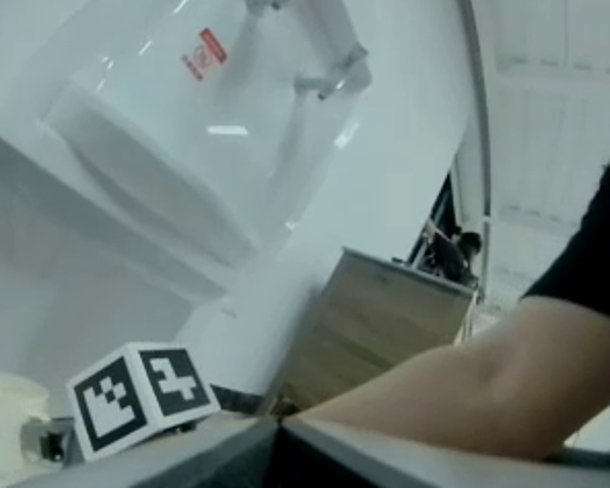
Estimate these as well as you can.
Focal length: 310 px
point <505, 62> distance to camera	2.07 m
range to point <196, 40>	0.22 m
point <512, 254> range from camera	4.06 m
Euclidean distance point <505, 62> to point <512, 254>	2.85 m
depth reading for point <170, 217>	0.21 m
nearest to cam (point <532, 258>|point <402, 233>)	Point <402, 233>
point <417, 336> observed depth	0.84 m
